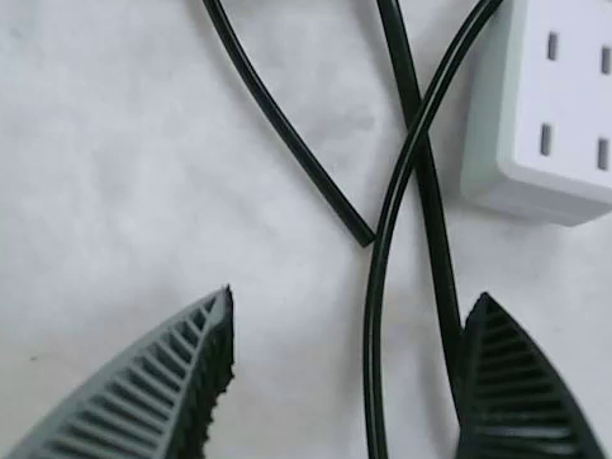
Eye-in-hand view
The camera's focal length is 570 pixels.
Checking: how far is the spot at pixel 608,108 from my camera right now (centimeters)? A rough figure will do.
approx. 12 centimeters
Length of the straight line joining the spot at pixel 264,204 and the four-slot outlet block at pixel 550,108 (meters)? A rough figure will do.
approx. 0.06 meters
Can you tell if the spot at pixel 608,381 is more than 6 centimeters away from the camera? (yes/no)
yes
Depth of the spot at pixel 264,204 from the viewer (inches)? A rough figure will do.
approx. 5 inches
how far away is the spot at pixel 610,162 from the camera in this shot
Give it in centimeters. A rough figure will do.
approx. 12 centimeters
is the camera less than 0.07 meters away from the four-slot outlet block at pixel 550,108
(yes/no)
no
